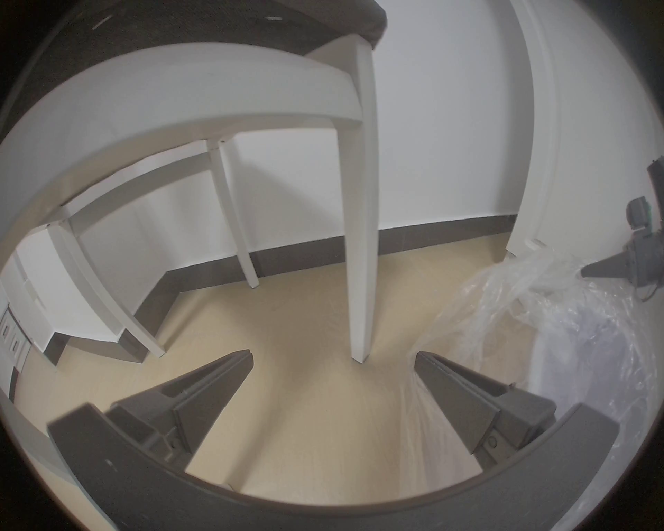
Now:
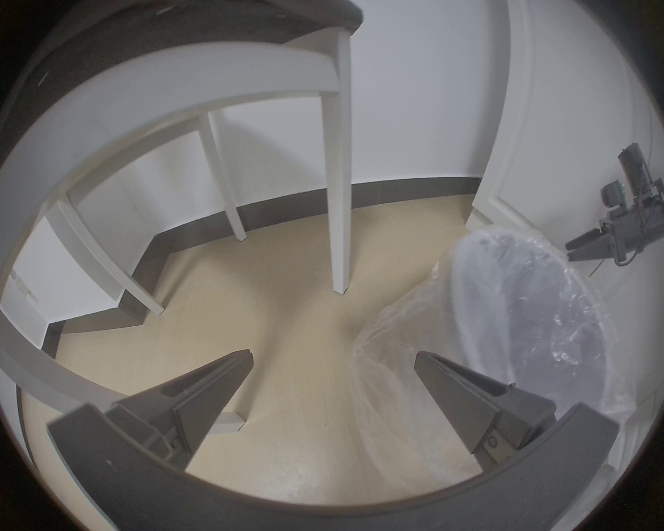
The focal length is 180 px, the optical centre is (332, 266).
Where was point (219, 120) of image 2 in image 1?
[233, 161]
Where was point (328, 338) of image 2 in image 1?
[341, 417]
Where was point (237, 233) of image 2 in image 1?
[249, 279]
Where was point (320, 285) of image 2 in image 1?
[336, 350]
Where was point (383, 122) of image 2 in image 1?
[406, 162]
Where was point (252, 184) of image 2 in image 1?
[267, 229]
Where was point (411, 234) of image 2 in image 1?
[440, 285]
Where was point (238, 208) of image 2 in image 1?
[251, 254]
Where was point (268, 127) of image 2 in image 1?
[284, 169]
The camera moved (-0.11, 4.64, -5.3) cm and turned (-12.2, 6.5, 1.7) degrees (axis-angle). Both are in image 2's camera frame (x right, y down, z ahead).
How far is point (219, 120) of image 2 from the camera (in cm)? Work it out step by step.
In image 1: (233, 161)
Lens distortion: too large to triangulate
Depth ≈ 32.4 cm
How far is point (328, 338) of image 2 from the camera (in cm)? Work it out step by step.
In image 1: (341, 417)
Lens distortion: too large to triangulate
Depth ≈ 33.2 cm
